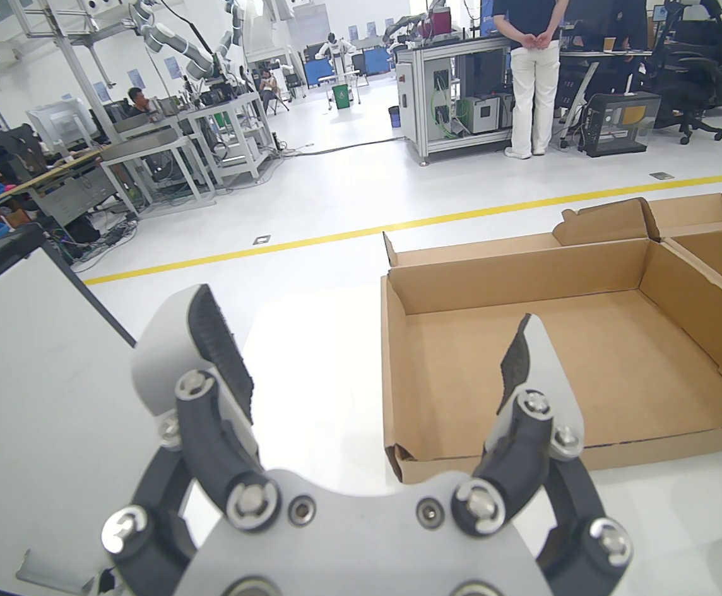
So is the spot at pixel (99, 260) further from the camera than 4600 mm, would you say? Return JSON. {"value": false}
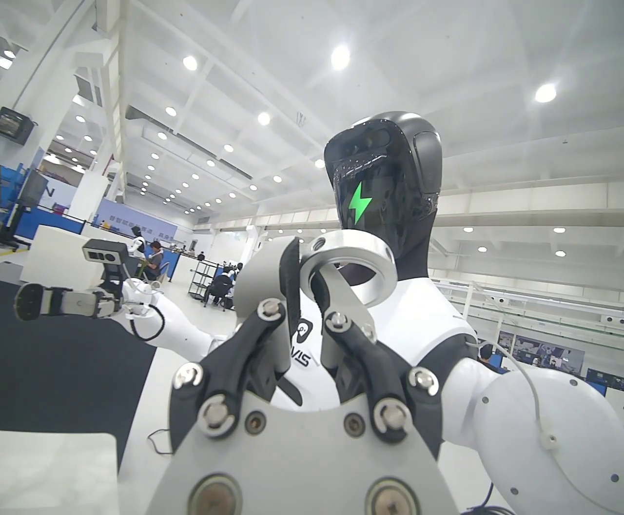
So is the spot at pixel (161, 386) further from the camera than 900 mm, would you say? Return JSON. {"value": true}
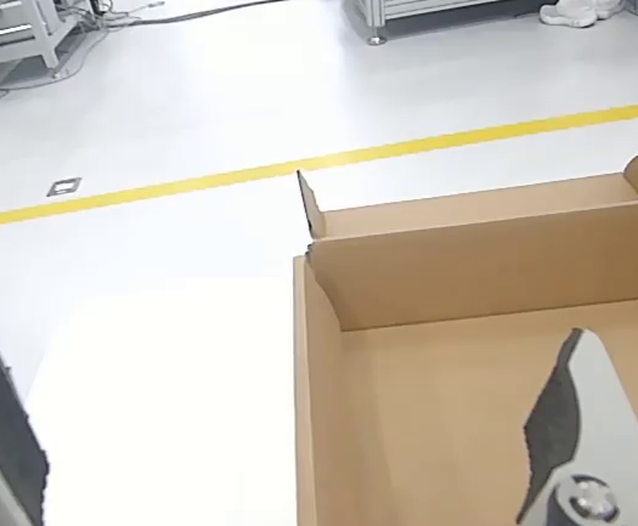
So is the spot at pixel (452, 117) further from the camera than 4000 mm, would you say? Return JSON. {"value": false}
